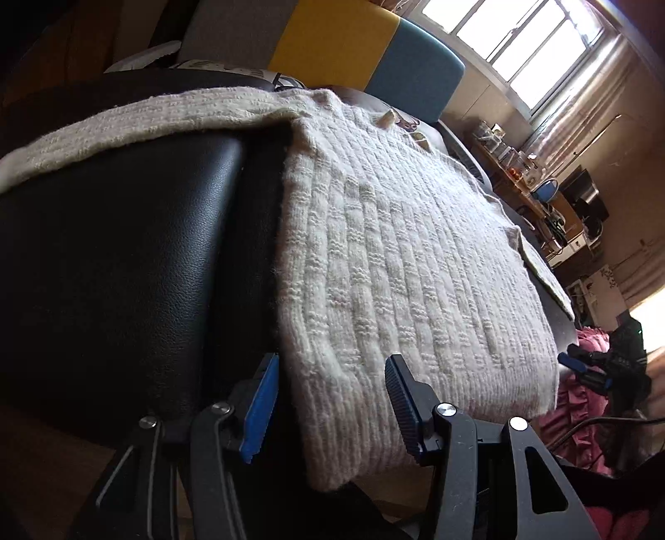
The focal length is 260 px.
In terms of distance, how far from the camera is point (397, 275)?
7.51 inches

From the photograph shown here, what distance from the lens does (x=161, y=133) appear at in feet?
0.544

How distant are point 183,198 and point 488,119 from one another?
5.838 ft

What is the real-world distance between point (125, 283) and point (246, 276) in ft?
0.242

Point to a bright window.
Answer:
[519,46]

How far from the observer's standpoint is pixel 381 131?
0.366m

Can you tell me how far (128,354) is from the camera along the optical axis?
94 millimetres

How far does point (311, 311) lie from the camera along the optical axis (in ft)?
0.468

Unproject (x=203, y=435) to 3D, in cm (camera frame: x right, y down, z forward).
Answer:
(-3.9, 4.3, 6.1)

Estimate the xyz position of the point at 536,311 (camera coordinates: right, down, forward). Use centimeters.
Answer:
(33.4, 3.2, 32.1)

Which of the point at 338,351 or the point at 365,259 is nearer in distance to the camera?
the point at 338,351

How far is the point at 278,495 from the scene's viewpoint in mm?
105

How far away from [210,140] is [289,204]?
0.381 feet

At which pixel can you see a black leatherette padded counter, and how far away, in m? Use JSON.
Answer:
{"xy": [124, 257], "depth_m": 0.112}

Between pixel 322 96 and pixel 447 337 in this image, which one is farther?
pixel 322 96

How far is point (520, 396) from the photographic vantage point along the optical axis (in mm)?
196

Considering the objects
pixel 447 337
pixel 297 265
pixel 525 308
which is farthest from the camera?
pixel 525 308

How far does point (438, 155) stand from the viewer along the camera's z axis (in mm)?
442

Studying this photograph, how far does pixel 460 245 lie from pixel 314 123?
0.711 feet
